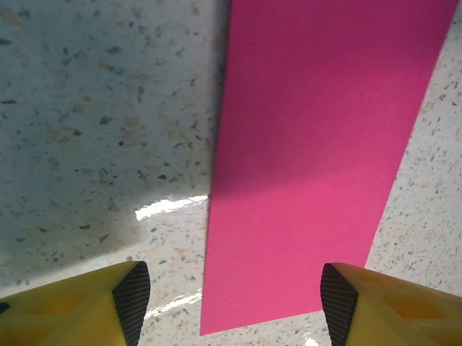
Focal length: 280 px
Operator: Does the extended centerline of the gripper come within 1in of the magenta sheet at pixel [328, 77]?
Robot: no
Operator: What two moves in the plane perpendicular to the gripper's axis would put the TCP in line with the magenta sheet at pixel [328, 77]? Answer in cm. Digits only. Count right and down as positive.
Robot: 3.7, -5.6
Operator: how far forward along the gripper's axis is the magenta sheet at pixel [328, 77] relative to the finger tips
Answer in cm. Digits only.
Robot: 5.2
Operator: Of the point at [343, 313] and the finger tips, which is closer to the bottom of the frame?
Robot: the point at [343, 313]
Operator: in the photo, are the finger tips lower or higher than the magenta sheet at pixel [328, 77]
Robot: lower
